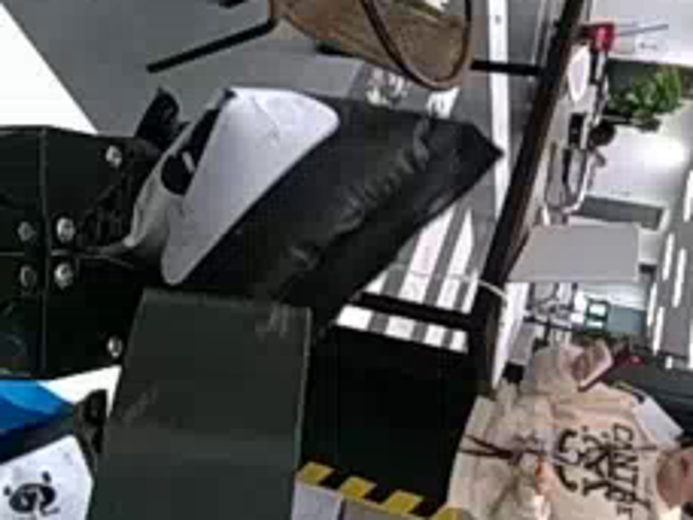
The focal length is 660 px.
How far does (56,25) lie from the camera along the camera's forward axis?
4.542 ft

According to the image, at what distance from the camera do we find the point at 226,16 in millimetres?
1919

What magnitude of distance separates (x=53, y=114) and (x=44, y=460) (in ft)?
0.766

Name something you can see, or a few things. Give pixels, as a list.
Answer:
- black packet (366,193)

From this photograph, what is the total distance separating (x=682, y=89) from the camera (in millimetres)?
5047

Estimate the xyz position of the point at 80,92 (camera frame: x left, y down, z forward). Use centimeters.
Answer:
(57.4, -36.4, 147.5)

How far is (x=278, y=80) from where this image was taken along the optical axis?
2.273 metres

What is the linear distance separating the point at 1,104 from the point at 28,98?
0.069 ft

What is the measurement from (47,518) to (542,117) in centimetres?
135.4

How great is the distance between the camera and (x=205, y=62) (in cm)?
187.1

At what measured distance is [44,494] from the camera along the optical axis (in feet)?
1.289

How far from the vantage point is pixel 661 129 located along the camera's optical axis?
520.8 cm

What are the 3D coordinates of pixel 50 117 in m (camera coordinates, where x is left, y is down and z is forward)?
(0.203, -0.099, 0.471)

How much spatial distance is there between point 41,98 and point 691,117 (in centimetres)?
567.6

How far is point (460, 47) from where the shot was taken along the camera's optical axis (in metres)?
1.548
